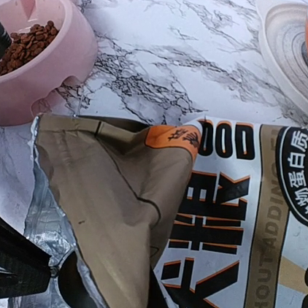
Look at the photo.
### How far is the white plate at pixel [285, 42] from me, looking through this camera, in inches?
It's about 9.6 inches away.

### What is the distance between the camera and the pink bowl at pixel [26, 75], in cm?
It's roughly 18.3 centimetres from the lens.

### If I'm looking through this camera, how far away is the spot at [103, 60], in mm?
Its depth is about 244 millimetres.

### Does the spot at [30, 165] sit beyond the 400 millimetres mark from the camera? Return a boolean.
false

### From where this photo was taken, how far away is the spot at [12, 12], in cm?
22.9 centimetres.

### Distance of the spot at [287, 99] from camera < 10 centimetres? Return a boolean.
false

